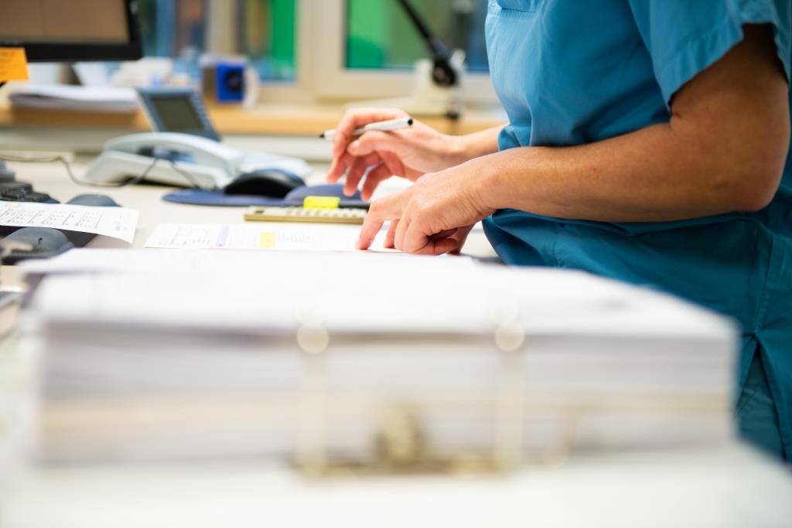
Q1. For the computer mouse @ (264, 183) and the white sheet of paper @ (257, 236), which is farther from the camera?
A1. the computer mouse

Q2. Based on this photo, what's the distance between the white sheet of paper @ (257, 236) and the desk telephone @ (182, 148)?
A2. approximately 0.381 metres

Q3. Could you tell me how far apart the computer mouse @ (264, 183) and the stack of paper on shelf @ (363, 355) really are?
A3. approximately 0.651 metres

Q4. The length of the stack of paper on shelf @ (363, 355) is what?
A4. approximately 0.351 metres

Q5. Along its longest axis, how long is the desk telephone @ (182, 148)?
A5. approximately 0.228 metres

